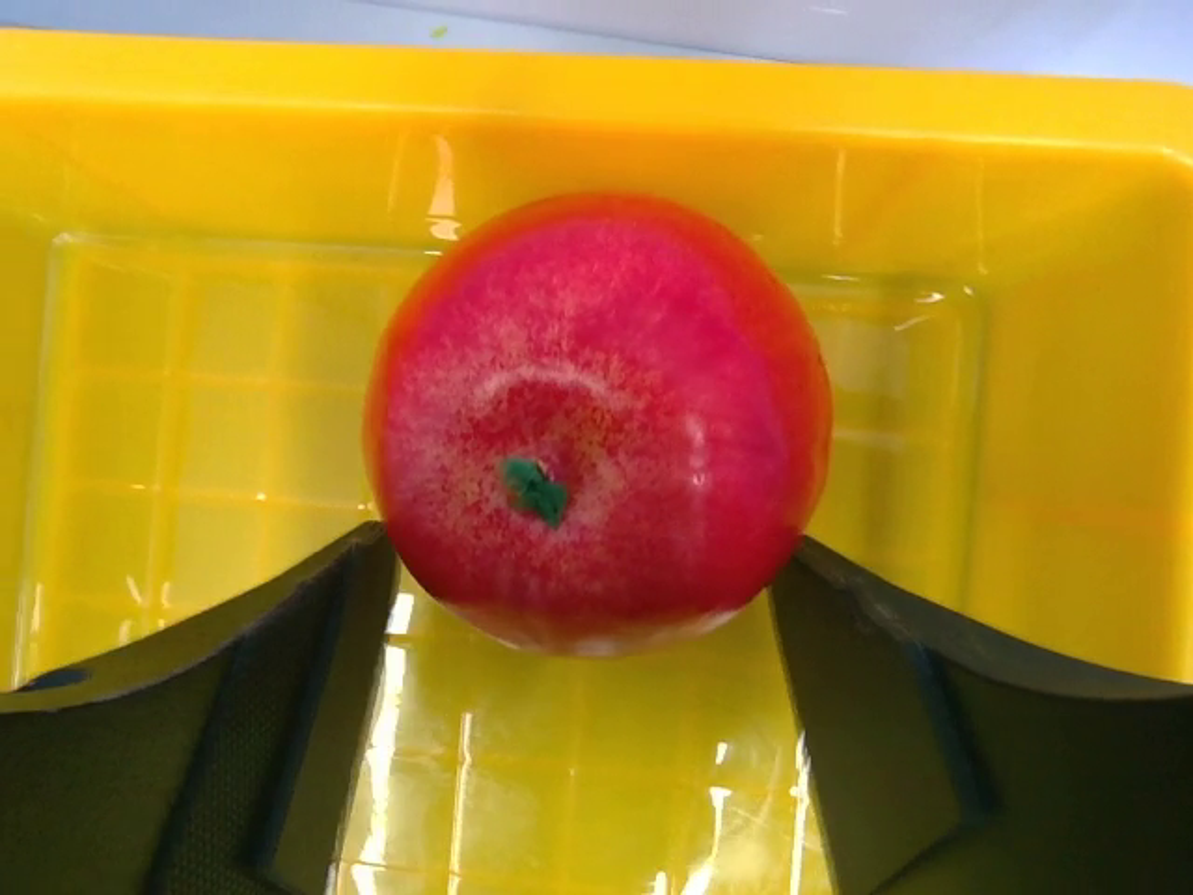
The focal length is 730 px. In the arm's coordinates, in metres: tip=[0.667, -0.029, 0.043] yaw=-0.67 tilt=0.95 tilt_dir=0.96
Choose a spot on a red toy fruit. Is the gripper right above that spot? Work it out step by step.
Red toy fruit: pixel (597, 420)
Where the gripper would land: (581, 541)
Gap right in the picture ≈ 0.006 m
Gap up in the picture ≈ 0.019 m
Picture right, in the arm's axes = (cos(yaw), sin(yaw)) = (cos(-0.67), sin(-0.67)) = (0.784, -0.621)
Picture up, in the arm's axes = (-sin(yaw), cos(yaw)) = (0.621, 0.784)
Move = gap right · picture right + gap up · picture up = 0.006 · (0.784, -0.621) + 0.019 · (0.621, 0.784) = (0.017, 0.011) m
Goal = tip + move = (0.667, -0.029) + (0.017, 0.011) = (0.684, -0.018) m
Distance to move = √(0.017² + 0.011²) = 0.02025 m
Lined up (within 0.02 m)? 0.02025 ≥ 0.02, so no
